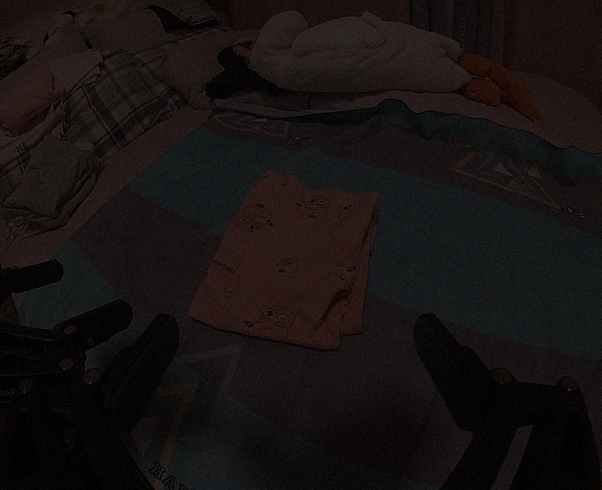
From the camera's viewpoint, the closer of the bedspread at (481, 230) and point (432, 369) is point (432, 369).
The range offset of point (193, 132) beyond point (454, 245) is 282 mm.
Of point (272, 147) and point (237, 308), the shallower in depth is point (237, 308).
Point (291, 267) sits 293 mm from the camera.
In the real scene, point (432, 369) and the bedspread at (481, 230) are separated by 323 mm, point to point.
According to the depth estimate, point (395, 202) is 396 mm from the camera.
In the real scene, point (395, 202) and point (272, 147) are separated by 284 mm, point to point.
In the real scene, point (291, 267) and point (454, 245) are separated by 213 mm, point to point.
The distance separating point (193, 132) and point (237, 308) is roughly 510 mm.
